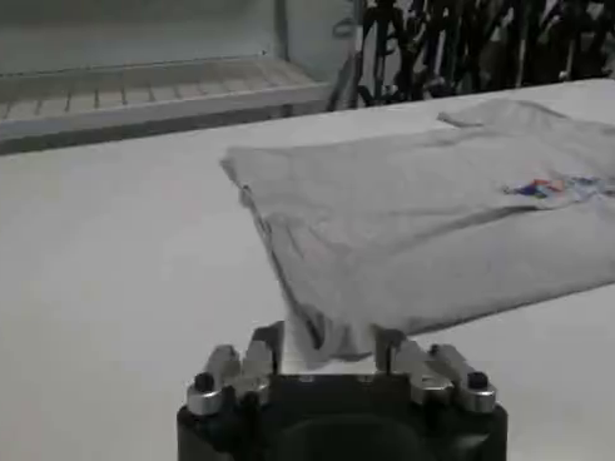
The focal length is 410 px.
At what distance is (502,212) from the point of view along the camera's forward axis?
0.392 m

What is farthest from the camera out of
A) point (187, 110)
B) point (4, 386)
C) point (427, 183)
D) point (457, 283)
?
point (187, 110)

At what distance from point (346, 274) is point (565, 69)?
1476 millimetres

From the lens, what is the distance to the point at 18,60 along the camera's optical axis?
103.3 centimetres

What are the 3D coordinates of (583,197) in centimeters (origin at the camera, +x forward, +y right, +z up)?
(41.7, 27.7, 3.3)

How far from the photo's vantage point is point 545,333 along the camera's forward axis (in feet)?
0.892

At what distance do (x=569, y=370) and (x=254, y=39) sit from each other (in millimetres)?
1215

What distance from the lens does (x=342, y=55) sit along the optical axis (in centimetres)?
134.5

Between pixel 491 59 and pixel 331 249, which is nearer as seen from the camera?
pixel 331 249

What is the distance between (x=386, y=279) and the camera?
31.5 cm

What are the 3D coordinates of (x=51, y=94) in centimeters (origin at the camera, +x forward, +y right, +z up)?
(94.2, -59.4, 31.6)

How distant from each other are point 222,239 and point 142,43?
3.264 feet

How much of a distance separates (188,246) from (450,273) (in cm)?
21.7

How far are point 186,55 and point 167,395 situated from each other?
1148 millimetres

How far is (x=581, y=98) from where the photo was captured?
2.366 feet

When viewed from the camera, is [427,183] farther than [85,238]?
Yes

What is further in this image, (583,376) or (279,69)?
(279,69)

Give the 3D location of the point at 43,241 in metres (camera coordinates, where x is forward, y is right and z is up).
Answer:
(0.364, -0.237, -0.010)

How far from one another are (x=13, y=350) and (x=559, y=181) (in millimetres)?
513

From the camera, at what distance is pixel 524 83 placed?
1.380 metres

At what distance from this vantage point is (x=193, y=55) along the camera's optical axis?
118.6cm

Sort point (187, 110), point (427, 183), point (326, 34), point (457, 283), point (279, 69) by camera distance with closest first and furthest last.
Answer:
point (457, 283)
point (427, 183)
point (187, 110)
point (279, 69)
point (326, 34)

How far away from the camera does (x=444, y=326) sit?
278 mm
